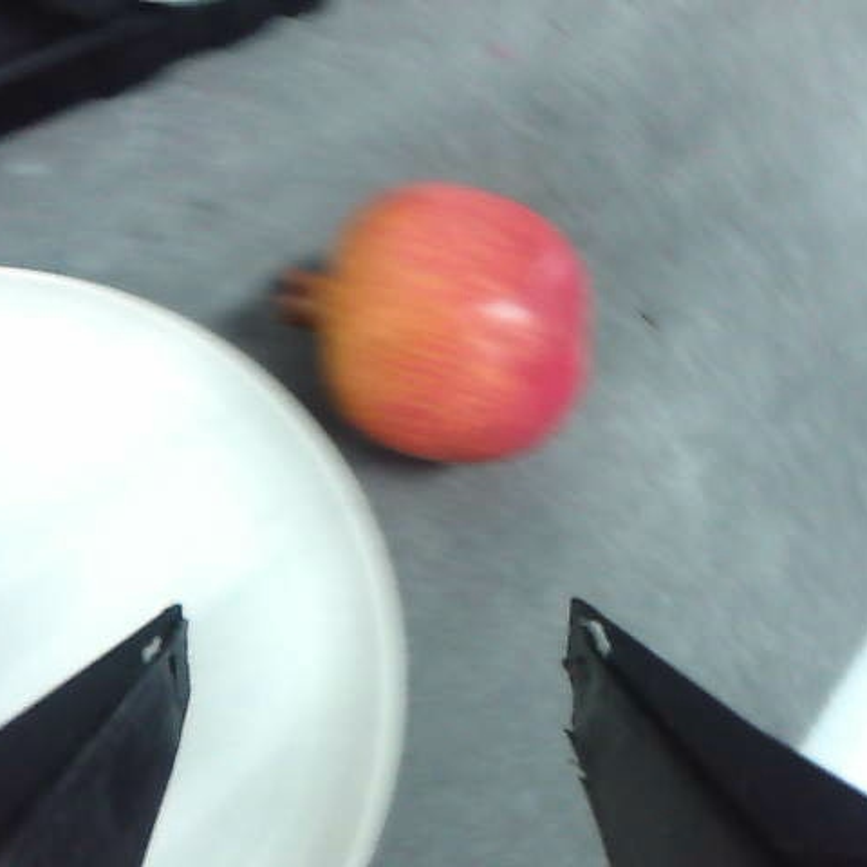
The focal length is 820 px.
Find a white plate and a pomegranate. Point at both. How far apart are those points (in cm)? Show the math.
White plate: pixel (27, 461), depth ≈ 23.0 cm
Pomegranate: pixel (447, 307), depth ≈ 20.5 cm
Difference across the image ≈ 12.2 cm
Depth difference = 23.0 − 20.5 = 2.5 cm
Distance = √(difference across the image² + depth difference²) = √(12.2² + 2.5²) = 12.5 cm
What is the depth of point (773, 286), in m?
0.340
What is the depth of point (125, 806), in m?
0.098
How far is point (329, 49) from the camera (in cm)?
33.1
